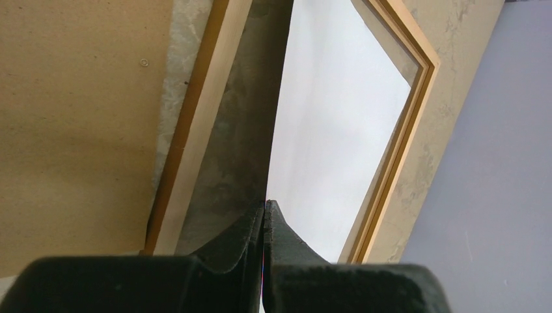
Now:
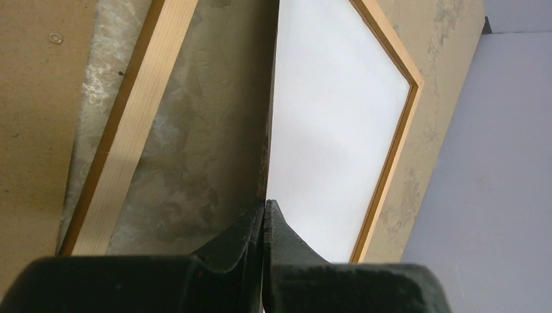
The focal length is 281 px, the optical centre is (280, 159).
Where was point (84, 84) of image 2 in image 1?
[162, 95]
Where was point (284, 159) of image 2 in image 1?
[311, 143]
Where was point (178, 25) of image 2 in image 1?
[231, 41]
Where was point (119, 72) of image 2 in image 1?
[185, 82]
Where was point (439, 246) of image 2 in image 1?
[450, 215]
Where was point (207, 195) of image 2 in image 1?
[251, 176]
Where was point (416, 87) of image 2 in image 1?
[432, 67]
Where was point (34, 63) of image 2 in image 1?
[130, 83]
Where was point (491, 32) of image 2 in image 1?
[515, 0]
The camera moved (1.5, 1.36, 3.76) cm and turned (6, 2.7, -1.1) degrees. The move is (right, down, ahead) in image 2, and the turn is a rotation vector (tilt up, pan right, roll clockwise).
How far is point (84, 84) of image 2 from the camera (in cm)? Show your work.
In image 1: (162, 95)
Lens distortion: small
With the camera's turn undone = (162, 95) rotated by (-6, -2.7, 1.1) degrees = (149, 122)
Shift in x = 149 − 84 = 65 px
Pixels from centre = 149 − 280 = -131 px
Depth = (focal length × move right − pixels from centre × move ahead) / shift = (281 × 1.5 − (-131) × 3.76) / 65 = (421.5 − (-492.56)) / 65 = 914.06 / 65 = 14.1 cm
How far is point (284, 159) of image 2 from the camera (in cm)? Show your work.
In image 1: (311, 143)
Lens distortion: small
With the camera's turn undone = (311, 143) rotated by (-6, -2.7, 1.1) degrees = (298, 173)
Shift in x = 298 − 284 = 14 px
Pixels from centre = 298 − 280 = 18 px
Depth = (focal length × move right − pixels from centre × move ahead) / shift = (281 × 1.5 − 18 × 3.76) / 14 = (421.5 − 67.68) / 14 = 353.82 / 14 = 25.3 cm
